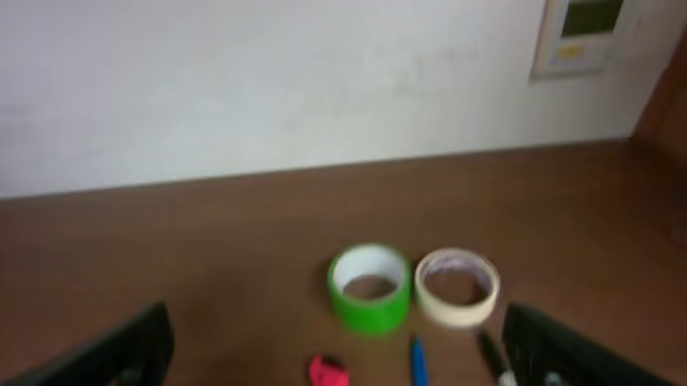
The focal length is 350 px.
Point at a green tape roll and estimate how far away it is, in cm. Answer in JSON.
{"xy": [373, 316], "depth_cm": 35.7}
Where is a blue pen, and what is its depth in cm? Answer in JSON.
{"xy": [419, 355], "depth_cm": 34.4}
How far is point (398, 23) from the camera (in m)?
0.520
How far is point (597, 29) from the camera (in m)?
0.522
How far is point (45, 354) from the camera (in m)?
0.393
